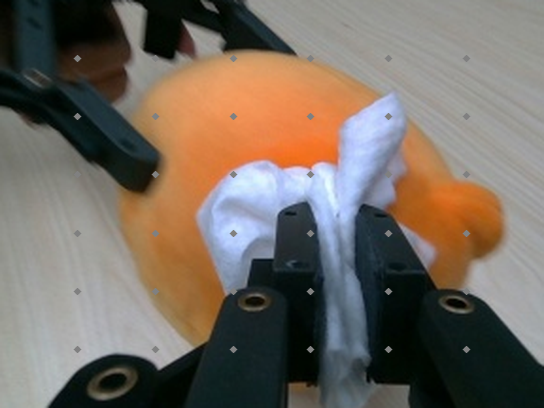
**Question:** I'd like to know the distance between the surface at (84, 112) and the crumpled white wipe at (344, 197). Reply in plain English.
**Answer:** Straight-line distance, the surface at (84, 112) to the crumpled white wipe at (344, 197): 3.6 inches.

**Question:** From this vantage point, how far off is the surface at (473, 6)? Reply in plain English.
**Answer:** In this image, the depth of the surface at (473, 6) is roughly 15.5 inches.

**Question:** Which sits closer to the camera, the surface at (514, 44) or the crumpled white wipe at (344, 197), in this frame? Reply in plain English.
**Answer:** Of the crumpled white wipe at (344, 197) and the surface at (514, 44), the one nearer the lens is the crumpled white wipe at (344, 197).

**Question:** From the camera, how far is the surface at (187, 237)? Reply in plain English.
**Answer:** The range from the camera to the surface at (187, 237) is 4.3 inches.

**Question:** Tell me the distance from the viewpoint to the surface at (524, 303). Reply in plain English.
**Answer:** The range from the camera to the surface at (524, 303) is 7.8 inches.

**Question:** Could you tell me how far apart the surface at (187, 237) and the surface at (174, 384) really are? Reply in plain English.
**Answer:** The real-world distance between the surface at (187, 237) and the surface at (174, 384) is approximately 2.0 inches.

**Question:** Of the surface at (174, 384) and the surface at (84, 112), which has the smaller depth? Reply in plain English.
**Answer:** Of the surface at (84, 112) and the surface at (174, 384), the one nearer the lens is the surface at (174, 384).

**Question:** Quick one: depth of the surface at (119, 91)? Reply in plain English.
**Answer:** The surface at (119, 91) has a depth from the camera of 8.3 inches.

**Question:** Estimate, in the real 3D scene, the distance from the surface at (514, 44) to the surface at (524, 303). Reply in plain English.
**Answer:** Measured in 3D, the distance from the surface at (514, 44) to the surface at (524, 303) is 10.0 inches.

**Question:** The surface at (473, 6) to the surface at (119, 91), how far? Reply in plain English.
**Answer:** Taking depth into account, the surface at (473, 6) and the surface at (119, 91) are 14.0 inches apart.

